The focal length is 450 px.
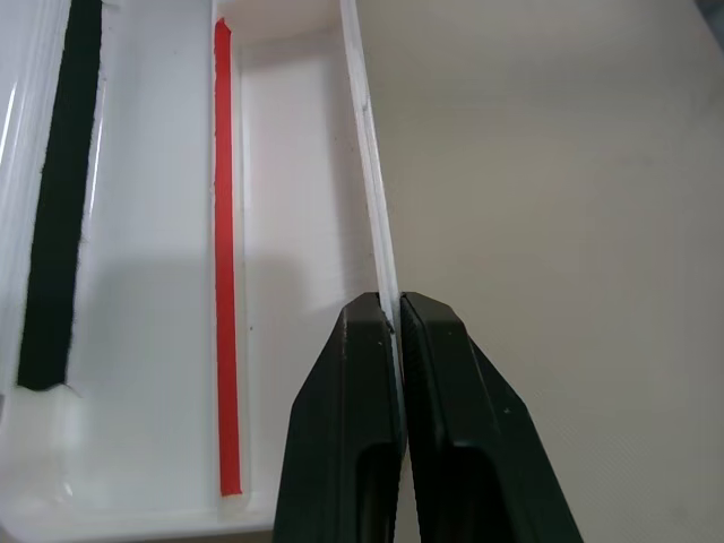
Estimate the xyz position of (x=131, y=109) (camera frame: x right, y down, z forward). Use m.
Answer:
(-0.067, -0.048, 0.127)

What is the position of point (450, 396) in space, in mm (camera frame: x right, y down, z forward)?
(13, 18, 64)

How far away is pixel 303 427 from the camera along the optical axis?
0.204 ft

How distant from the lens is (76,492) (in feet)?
0.323

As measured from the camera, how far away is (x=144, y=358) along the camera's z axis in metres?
0.106

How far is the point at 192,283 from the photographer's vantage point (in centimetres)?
11.2

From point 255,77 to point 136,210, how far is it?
0.176ft

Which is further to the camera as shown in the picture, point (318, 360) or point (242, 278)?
point (242, 278)

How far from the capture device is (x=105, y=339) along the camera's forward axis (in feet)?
0.352

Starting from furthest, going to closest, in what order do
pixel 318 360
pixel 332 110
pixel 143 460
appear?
pixel 332 110 > pixel 143 460 > pixel 318 360

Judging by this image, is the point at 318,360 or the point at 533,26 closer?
the point at 318,360

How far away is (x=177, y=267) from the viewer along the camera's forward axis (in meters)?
0.114

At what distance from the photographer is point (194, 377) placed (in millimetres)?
104

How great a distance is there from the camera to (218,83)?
133mm

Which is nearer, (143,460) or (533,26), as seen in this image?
(143,460)

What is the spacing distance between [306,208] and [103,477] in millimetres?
80

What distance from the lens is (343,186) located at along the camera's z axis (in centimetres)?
12.4

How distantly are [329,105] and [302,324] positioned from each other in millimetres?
67

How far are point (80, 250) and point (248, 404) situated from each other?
0.060 metres

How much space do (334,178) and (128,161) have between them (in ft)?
0.188

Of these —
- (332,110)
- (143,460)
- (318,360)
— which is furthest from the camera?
(332,110)

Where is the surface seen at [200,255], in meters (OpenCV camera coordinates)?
(-0.042, -0.005, 0.115)
